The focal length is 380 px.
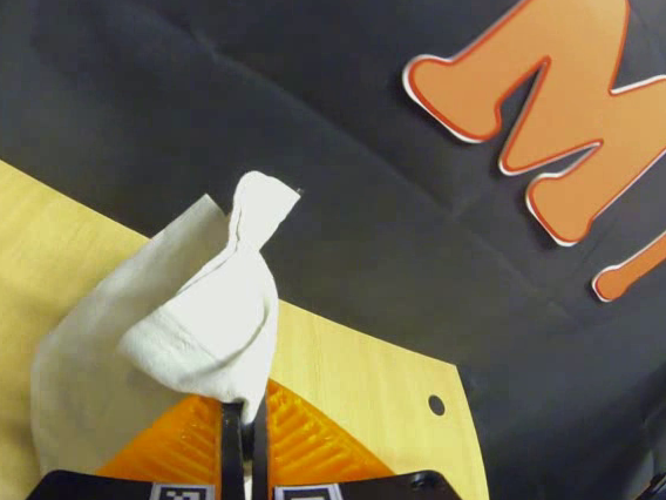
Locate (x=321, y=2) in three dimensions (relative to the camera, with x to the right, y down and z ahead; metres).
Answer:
(0.005, -0.262, 0.285)

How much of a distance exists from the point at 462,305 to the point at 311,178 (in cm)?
39.1

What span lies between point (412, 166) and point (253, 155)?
0.19 m

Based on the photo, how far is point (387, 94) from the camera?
1.181 feet

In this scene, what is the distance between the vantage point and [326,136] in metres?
0.40

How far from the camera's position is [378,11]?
0.29 m

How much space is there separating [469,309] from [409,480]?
629 millimetres

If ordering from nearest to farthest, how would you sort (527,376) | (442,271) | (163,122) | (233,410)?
(233,410) < (163,122) < (442,271) < (527,376)

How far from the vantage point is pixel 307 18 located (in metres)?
0.30

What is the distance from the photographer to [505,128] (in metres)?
0.38

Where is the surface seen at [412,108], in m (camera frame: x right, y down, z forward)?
(0.091, -0.166, 0.369)

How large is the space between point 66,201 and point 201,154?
0.26 metres

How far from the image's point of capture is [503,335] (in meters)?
0.73

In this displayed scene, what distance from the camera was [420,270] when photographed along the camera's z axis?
57.3cm

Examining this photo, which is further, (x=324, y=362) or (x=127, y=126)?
(x=324, y=362)

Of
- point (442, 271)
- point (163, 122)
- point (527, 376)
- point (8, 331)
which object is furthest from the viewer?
point (527, 376)

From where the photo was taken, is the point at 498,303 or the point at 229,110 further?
the point at 498,303

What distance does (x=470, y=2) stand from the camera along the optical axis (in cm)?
27.3

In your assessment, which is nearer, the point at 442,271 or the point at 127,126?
the point at 127,126

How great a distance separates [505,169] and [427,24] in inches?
8.37

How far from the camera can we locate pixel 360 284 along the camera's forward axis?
60.1cm

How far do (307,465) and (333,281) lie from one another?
509 millimetres

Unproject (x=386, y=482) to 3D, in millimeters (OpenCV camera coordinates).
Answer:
(16, 62, 72)
